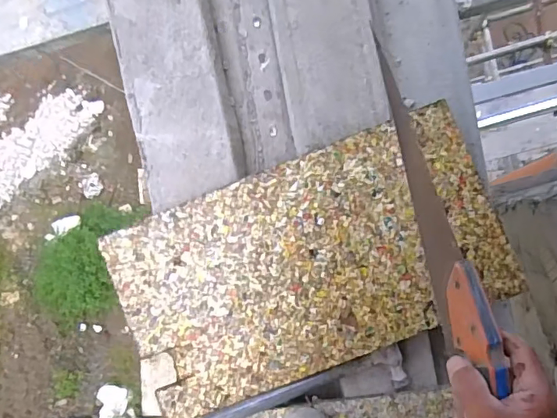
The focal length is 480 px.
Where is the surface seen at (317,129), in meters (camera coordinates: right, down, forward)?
(0.065, -0.121, 0.783)

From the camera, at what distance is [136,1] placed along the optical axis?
841mm

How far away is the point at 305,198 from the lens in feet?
2.486

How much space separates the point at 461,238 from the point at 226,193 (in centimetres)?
37.2

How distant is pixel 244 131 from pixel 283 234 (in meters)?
0.207

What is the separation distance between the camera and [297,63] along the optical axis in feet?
2.609

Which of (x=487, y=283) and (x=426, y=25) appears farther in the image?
(x=426, y=25)

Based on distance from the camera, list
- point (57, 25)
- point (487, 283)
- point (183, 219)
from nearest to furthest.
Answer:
point (487, 283) → point (183, 219) → point (57, 25)

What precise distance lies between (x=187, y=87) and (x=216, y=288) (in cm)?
32.3

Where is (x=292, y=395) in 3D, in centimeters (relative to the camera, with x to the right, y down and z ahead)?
(2.2, 29.4, 72.5)

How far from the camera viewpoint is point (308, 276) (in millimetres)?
738

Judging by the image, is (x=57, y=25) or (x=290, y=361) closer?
(x=290, y=361)

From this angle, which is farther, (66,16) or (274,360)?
(66,16)

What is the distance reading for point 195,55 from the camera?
0.822 metres

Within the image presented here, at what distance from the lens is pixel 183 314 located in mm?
766

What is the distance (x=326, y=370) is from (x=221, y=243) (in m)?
0.257

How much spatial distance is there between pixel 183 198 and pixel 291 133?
0.671 ft

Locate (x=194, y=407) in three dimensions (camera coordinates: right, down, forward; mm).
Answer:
(-133, 316, 746)

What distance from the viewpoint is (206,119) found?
31.87 inches

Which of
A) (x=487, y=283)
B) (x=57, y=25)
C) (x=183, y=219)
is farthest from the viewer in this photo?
(x=57, y=25)

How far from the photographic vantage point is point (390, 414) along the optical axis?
71.4 cm

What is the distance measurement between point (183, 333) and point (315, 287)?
0.734 feet

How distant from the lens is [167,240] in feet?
2.584
